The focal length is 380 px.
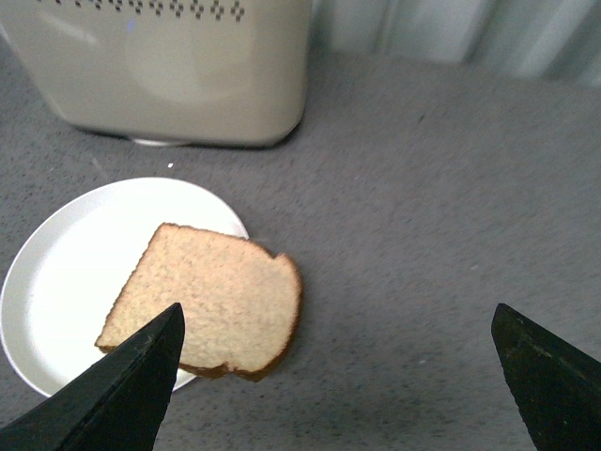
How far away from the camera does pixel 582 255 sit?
0.33m

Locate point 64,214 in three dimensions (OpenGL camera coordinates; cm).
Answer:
(-19.8, 1.3, -31.0)

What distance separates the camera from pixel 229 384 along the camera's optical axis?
0.875ft

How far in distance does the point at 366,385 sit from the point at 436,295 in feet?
0.31

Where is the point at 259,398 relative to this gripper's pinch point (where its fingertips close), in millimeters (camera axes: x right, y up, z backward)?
(-37, -97, -163)

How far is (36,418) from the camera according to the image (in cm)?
6.2

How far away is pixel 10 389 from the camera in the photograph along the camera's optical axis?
0.843ft

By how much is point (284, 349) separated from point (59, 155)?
0.30 metres

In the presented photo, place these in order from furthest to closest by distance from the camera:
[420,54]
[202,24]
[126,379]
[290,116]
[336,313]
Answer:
[420,54] → [290,116] → [336,313] → [202,24] → [126,379]

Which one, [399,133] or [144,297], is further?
[399,133]

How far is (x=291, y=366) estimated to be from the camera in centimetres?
27.4

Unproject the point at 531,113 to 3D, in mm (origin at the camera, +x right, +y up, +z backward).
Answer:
(264, 134, -426)

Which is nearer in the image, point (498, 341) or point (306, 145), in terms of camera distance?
point (498, 341)

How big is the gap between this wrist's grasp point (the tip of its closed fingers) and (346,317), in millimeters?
201

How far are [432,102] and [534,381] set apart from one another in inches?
15.73

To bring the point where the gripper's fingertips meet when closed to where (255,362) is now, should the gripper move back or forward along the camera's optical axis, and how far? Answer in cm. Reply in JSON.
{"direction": "forward", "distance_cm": 13.7}

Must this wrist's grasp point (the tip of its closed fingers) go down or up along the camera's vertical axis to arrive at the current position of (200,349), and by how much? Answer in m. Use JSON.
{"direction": "down", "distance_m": 0.057}

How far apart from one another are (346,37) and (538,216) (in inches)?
12.44

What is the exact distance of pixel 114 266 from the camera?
1.004 feet

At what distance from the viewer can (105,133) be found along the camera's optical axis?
38.2cm

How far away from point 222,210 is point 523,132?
338mm

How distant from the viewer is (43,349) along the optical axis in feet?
0.88

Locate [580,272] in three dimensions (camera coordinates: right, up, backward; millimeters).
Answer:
(243, -37, -322)

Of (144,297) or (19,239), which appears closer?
(144,297)

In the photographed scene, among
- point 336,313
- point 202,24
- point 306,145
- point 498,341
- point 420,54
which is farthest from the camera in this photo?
point 420,54

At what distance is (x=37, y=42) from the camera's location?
27.9 centimetres

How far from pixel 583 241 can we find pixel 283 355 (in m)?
0.29
